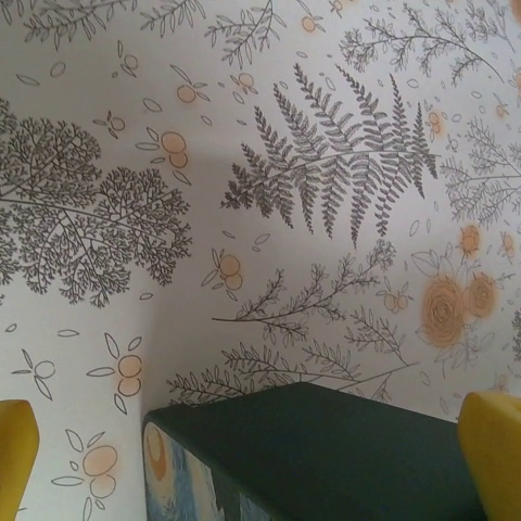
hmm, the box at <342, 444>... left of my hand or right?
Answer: right
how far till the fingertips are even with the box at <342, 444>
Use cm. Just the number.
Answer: 1.7
